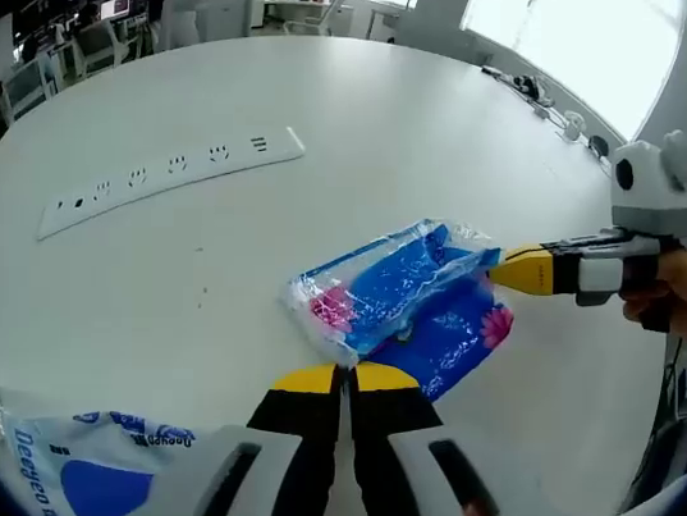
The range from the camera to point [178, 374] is 12.1 cm.
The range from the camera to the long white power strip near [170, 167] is 20.4 cm.
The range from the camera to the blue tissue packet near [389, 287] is 14.9 cm.
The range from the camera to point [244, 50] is 43.5 cm.
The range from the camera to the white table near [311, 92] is 32.9 cm.
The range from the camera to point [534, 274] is 15.4 cm.
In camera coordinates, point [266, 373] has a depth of 13.5 cm.
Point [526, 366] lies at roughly 16.1 cm from the camera.
